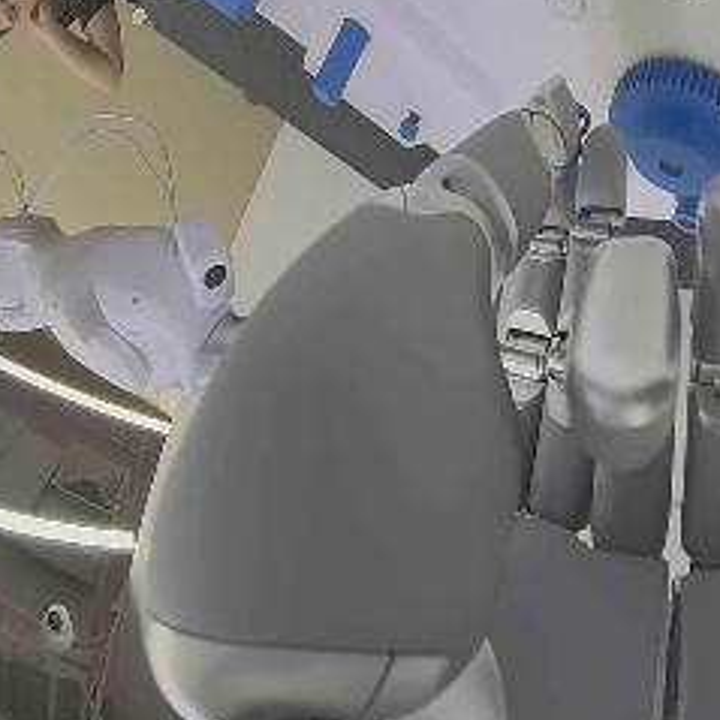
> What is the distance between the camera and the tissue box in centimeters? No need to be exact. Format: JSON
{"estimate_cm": null}
